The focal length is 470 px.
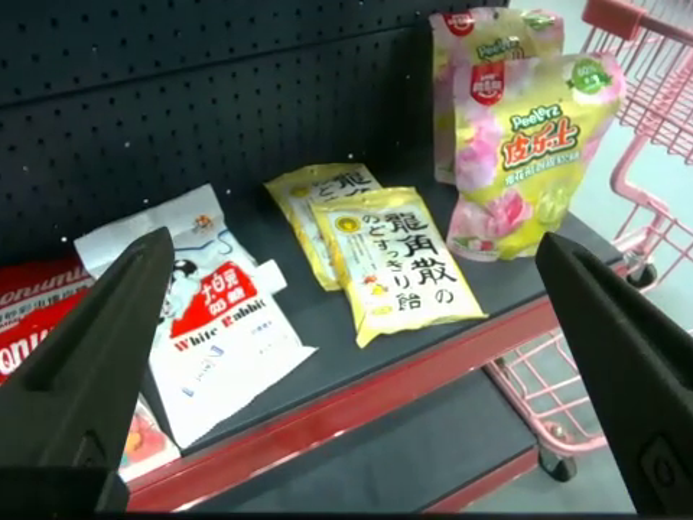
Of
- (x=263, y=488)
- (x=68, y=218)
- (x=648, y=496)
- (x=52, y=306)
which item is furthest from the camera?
(x=263, y=488)

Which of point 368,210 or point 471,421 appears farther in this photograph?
point 471,421

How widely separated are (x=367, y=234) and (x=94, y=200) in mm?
299

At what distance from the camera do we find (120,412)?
91mm

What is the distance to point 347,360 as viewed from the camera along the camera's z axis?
438 millimetres

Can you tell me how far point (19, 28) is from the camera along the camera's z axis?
37.9 cm

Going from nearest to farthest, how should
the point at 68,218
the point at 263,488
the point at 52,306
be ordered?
the point at 52,306 < the point at 68,218 < the point at 263,488

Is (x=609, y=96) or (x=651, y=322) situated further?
(x=609, y=96)

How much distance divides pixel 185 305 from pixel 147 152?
0.623ft

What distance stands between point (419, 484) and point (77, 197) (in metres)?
0.645

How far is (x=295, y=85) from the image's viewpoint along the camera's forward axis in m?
0.532

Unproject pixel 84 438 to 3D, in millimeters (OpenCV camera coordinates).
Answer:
(-44, 30, 76)

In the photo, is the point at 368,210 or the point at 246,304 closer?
the point at 246,304

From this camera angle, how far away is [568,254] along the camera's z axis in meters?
0.116

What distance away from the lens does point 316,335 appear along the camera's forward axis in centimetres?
45.3

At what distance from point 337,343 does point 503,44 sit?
391 mm

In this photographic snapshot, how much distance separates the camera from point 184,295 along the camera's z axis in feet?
1.382

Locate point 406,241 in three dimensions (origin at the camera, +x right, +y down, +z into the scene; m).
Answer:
(0.063, -0.019, 0.515)

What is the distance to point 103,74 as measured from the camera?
432mm

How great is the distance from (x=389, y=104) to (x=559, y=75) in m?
0.215

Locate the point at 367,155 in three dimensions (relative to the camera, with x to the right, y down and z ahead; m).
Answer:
(0.027, -0.141, 0.648)

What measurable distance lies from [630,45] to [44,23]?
0.568 m

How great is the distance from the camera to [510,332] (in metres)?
0.501
